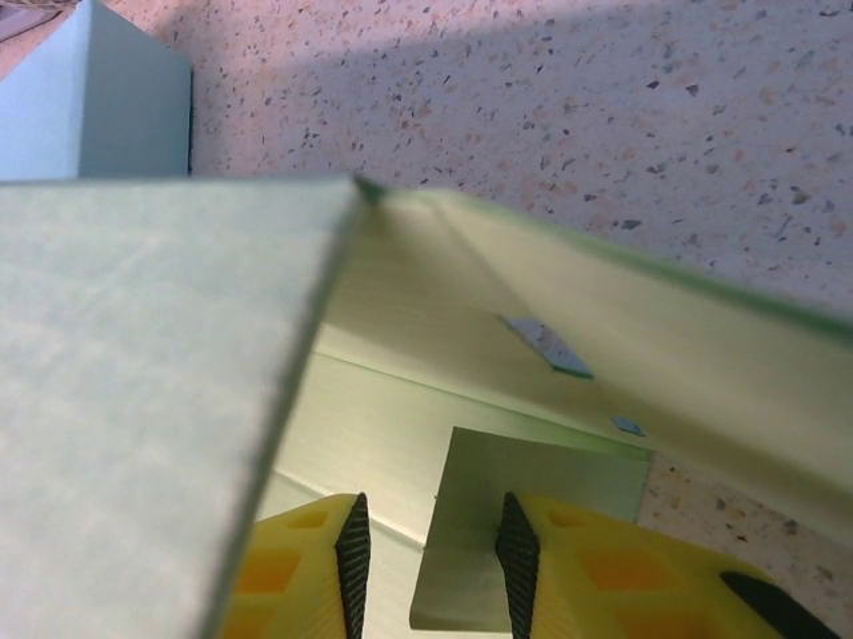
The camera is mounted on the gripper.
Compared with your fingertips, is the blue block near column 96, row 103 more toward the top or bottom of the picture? top
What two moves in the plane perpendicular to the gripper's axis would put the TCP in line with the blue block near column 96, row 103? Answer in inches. 4.5 in left / 2.5 in up
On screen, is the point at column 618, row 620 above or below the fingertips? below
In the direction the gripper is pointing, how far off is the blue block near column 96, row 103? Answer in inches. roughly 4.7 in
